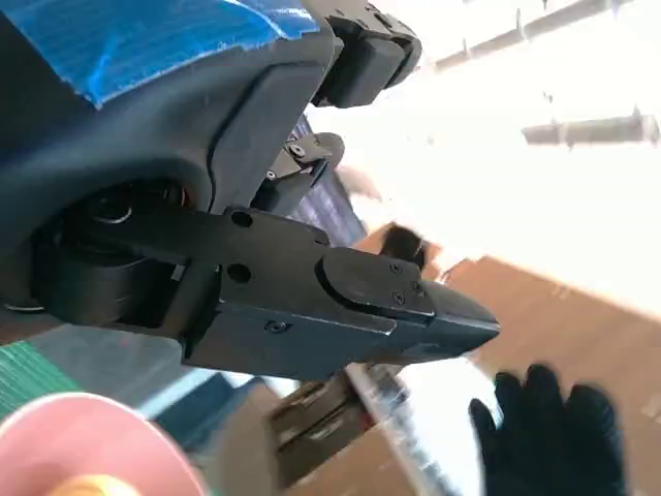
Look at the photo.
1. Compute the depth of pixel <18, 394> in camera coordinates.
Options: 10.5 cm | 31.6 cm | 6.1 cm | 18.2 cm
31.6 cm
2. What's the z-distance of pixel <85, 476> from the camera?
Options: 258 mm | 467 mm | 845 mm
258 mm
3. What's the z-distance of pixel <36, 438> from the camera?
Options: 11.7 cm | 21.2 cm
21.2 cm
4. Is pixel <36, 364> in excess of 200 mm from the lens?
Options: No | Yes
Yes
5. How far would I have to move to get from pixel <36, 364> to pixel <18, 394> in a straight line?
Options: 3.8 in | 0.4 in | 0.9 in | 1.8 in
1.8 in
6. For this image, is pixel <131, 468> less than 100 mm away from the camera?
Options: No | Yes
No
